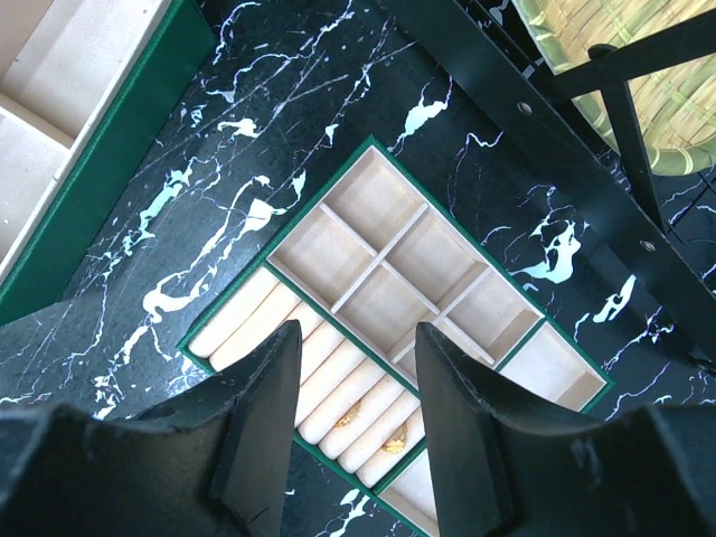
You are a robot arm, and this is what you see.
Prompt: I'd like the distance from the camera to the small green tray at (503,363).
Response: roughly 263 millimetres

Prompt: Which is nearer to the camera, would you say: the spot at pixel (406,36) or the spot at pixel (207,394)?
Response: the spot at pixel (207,394)

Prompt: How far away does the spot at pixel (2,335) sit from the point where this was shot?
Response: roughly 243 millimetres

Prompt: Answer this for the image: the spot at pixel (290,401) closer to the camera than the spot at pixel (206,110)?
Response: yes

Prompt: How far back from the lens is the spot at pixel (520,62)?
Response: roughly 253 millimetres

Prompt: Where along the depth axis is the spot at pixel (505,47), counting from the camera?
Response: roughly 251 millimetres

